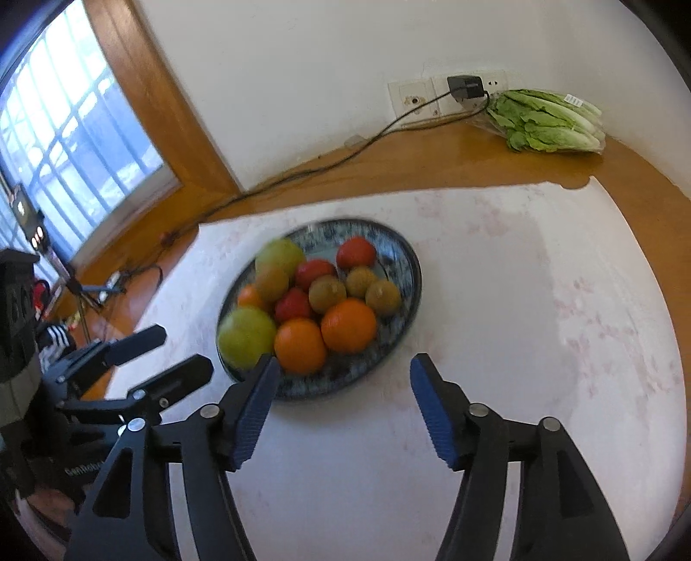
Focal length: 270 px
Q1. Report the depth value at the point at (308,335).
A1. around 15.8 cm

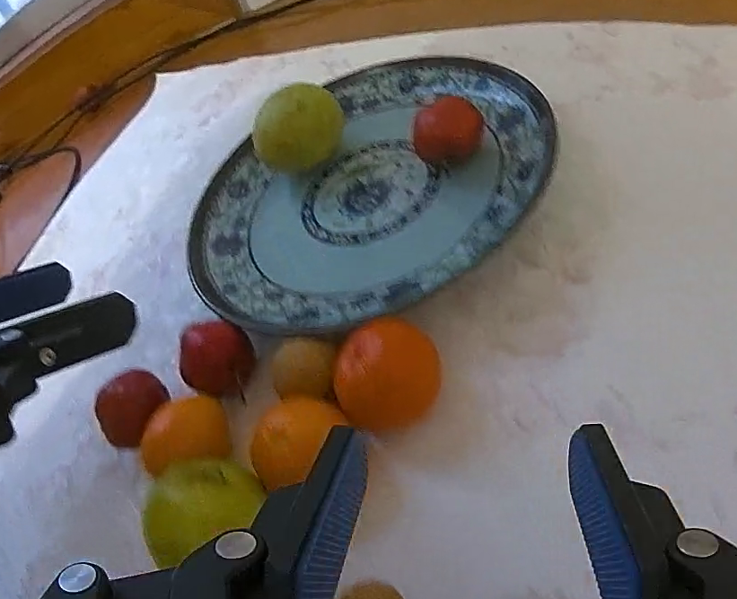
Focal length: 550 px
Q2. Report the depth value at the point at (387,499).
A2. around 17.4 cm

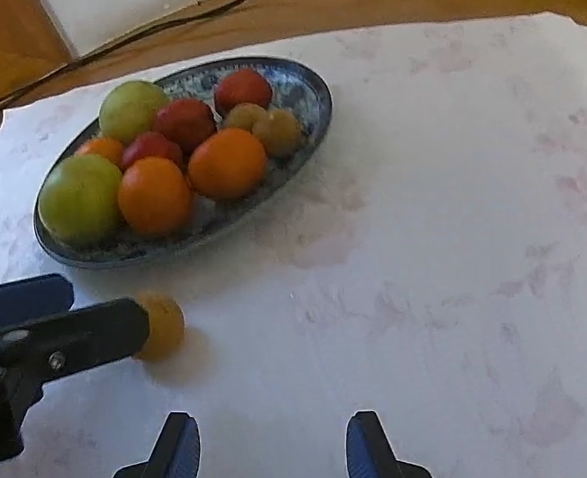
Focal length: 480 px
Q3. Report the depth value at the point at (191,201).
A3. around 21.3 cm

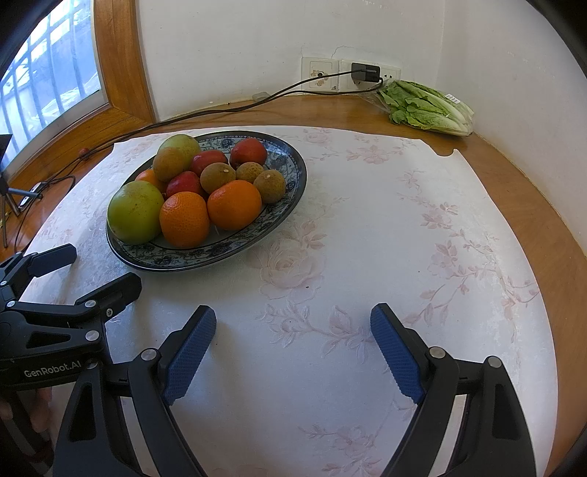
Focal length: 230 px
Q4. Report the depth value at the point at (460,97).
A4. around 39.7 cm

